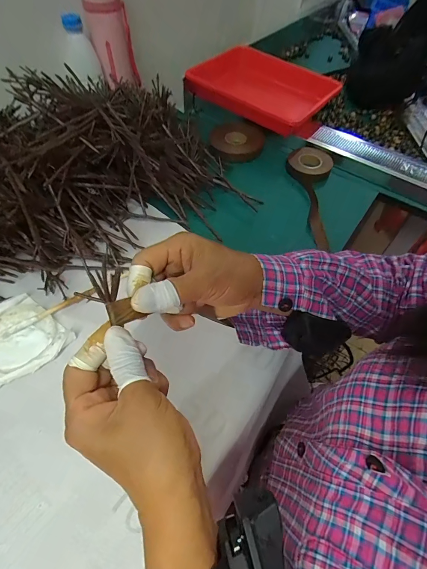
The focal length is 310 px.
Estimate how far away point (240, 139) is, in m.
0.590
